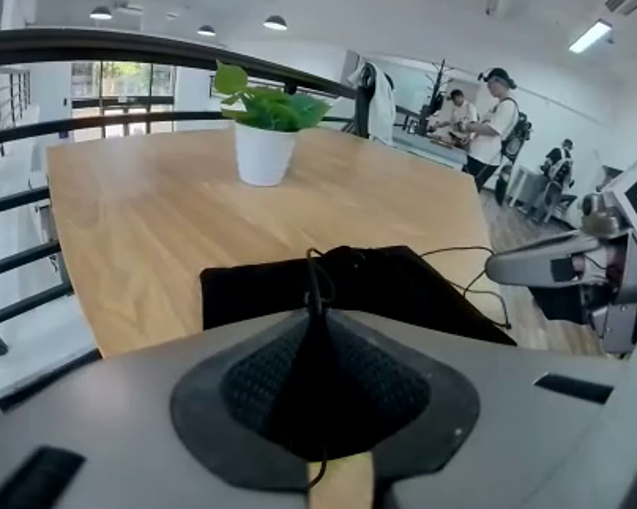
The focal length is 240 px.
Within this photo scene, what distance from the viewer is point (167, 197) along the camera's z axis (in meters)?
0.285

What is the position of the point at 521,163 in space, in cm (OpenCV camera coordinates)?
(394.5, -154.2, 353.8)

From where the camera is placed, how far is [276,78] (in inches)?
33.63

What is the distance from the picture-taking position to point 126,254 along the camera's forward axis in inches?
7.74

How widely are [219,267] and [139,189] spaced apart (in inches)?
7.87

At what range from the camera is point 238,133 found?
12.41 inches

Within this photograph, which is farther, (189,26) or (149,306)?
(189,26)

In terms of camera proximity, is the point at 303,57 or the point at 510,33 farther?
the point at 303,57

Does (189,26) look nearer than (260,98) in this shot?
No

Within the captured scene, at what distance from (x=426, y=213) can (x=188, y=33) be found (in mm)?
7351

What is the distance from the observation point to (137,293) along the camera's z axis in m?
0.172

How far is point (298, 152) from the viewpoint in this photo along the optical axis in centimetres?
59.6

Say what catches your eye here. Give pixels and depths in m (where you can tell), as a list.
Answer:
- thin black drawstring (312,273)
- bag (355,276): 0.227 m

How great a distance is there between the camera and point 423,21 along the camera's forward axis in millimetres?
2994

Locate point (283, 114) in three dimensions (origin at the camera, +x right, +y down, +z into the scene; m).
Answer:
(-0.054, -0.206, 0.309)

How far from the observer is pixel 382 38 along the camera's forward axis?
3.499 m

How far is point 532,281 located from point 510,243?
10.197ft

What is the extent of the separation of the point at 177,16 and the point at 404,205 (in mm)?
7131
